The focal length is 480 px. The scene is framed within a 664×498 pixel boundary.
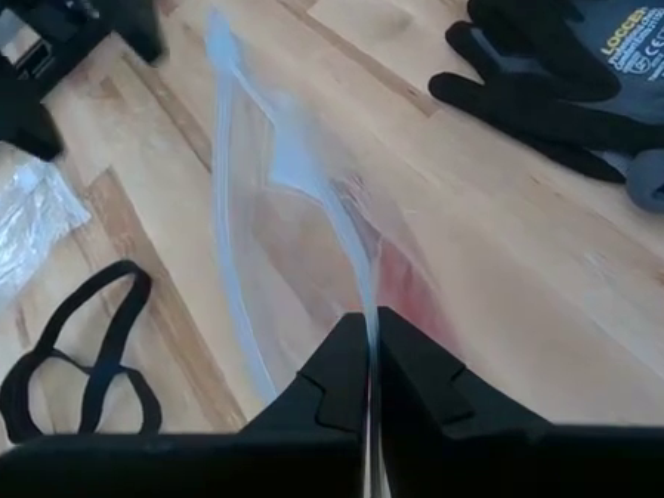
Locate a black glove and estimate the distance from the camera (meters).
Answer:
(620,65), 0.264 meters

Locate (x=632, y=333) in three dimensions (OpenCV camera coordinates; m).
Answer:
(0.137, 0.039, 0.222)

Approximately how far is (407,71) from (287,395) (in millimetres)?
315

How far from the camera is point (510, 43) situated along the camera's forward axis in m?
0.296

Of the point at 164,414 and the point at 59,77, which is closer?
the point at 164,414

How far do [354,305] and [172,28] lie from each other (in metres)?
0.376

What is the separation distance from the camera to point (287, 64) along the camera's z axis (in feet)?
1.298

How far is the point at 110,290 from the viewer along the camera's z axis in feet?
1.224

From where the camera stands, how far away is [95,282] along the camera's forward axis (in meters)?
0.377

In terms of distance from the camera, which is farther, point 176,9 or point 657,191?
point 176,9

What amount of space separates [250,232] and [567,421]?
221 mm

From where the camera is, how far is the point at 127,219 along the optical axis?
1.308 ft

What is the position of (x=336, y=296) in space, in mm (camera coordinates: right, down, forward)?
(2, 28, 290)

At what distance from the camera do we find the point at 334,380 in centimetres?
7.0

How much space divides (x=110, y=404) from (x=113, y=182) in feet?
0.657

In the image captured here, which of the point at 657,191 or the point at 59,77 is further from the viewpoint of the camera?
the point at 59,77

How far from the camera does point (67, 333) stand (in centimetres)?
37.3

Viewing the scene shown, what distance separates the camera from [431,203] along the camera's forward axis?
291 mm
